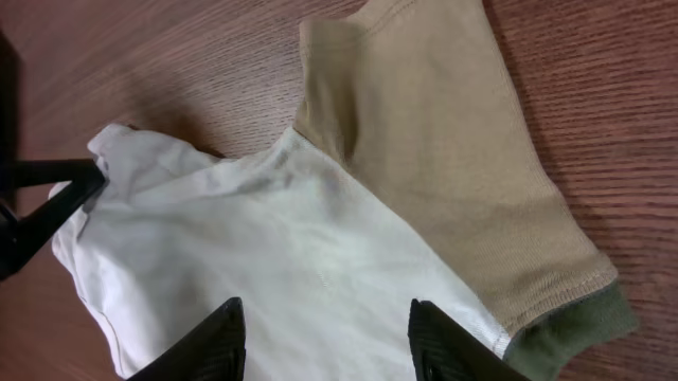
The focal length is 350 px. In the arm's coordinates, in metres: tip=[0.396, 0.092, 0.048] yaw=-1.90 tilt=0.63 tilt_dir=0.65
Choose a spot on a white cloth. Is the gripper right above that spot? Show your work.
White cloth: pixel (260, 228)
Going straight down, the gripper lands at: (406, 261)
Error right in the picture ≈ -0.083 m
Error up in the picture ≈ 0.004 m
Picture right, in the arm's axes = (cos(yaw), sin(yaw)) = (cos(-1.90), sin(-1.90)) = (-0.323, -0.946)
Picture up, in the arm's axes = (-sin(yaw), cos(yaw)) = (0.946, -0.323)
Move = error right · picture right + error up · picture up = -0.083 · (-0.323, -0.946) + 0.004 · (0.946, -0.323) = (0.031, 0.077) m
Goal = tip + move = (0.396, 0.092) + (0.031, 0.077) = (0.427, 0.169) m
Length of the move = √(0.031² + 0.077²) = 0.083 m
Lined up (within 0.02 m)? 0.083 ≥ 0.02, so no
